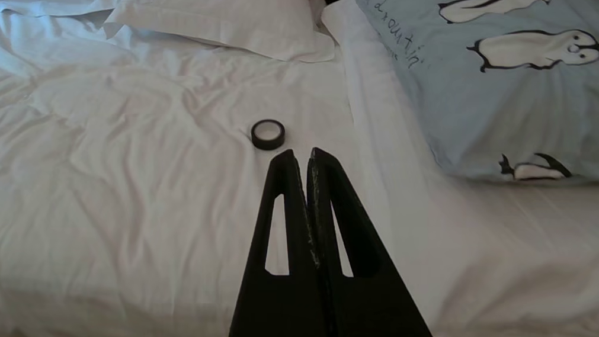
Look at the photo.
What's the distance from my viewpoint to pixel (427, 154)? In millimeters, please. 486mm
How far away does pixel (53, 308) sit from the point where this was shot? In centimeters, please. 42.8cm
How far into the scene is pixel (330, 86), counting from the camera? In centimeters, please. 76.8cm
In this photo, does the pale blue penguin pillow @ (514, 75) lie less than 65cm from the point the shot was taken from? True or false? true
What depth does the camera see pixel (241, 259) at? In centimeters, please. 45.2cm
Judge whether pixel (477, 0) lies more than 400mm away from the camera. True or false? true
